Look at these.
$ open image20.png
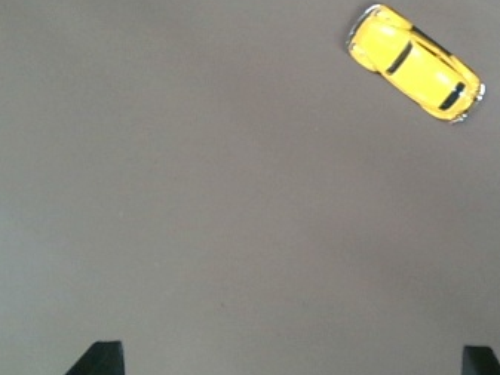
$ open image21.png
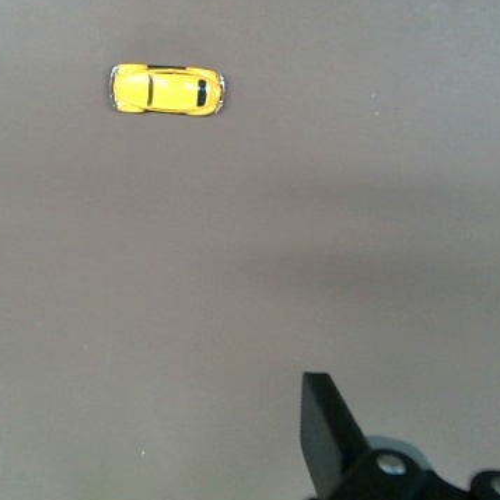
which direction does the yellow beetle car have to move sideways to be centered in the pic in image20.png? Left.
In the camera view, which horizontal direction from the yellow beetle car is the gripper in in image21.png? Right.
